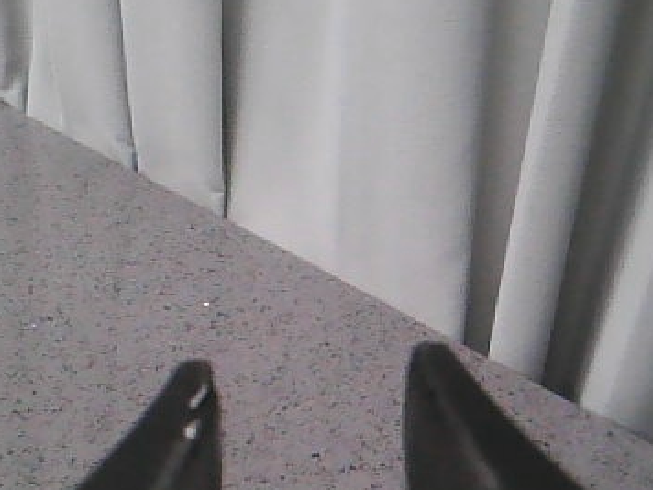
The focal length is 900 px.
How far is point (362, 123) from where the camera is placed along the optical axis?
0.54 m

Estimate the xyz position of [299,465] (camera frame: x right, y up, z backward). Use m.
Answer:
(-0.013, -0.109, -0.459)

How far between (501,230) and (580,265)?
0.161 feet

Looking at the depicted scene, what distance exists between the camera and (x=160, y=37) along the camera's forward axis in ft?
1.97

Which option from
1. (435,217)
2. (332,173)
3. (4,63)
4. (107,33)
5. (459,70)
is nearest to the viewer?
(459,70)

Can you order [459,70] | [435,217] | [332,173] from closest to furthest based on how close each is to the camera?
[459,70] < [435,217] < [332,173]

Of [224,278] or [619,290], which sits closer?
[619,290]

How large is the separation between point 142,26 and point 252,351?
0.24m

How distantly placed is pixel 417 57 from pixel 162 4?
0.19 metres

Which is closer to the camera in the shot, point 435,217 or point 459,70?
point 459,70

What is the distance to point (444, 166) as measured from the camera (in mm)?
521

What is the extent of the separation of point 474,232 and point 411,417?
44.7 centimetres

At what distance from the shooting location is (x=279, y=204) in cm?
62.2

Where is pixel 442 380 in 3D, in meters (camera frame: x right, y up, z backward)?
(0.013, -0.015, -0.104)

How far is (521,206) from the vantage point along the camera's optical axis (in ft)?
1.66

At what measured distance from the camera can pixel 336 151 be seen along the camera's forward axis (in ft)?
1.84

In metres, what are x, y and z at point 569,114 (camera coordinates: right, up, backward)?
(0.127, 0.068, -0.472)

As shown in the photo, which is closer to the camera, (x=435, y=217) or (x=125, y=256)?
(x=435, y=217)

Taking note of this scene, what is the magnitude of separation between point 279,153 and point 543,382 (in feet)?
0.74

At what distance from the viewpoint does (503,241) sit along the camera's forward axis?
0.54m

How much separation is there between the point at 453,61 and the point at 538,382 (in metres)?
0.21

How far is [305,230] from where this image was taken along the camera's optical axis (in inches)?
24.11

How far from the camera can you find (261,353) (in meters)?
0.53
